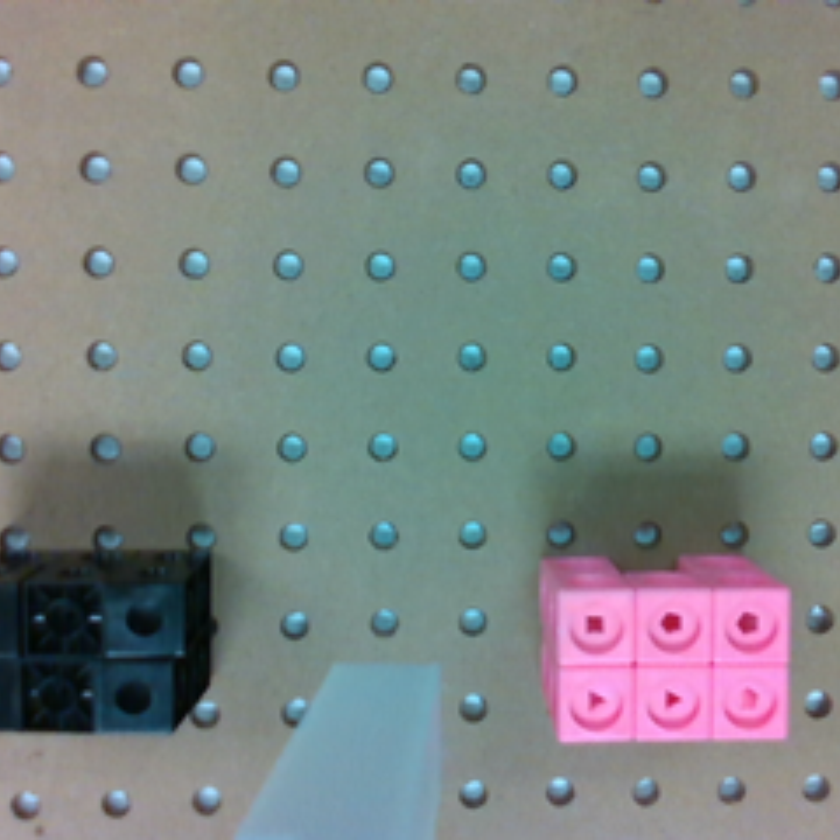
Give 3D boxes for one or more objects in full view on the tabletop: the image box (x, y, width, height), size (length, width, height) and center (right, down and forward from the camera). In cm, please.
black plastic block: [98, 553, 112, 105]; [2.4, 2.1, 3.8]; [-6.8, 4.6, 28.9] cm
black plastic block: [98, 634, 112, 98]; [2.2, 1.8, 3.8]; [-6.8, 6.6, 29.0] cm
pink plastic block: [542, 560, 92, 108]; [2.1, 2.1, 4.0]; [4.3, 4.9, 28.7] cm
pink plastic block: [679, 556, 112, 109]; [2.2, 2.1, 4.0]; [8.3, 4.9, 28.7] cm

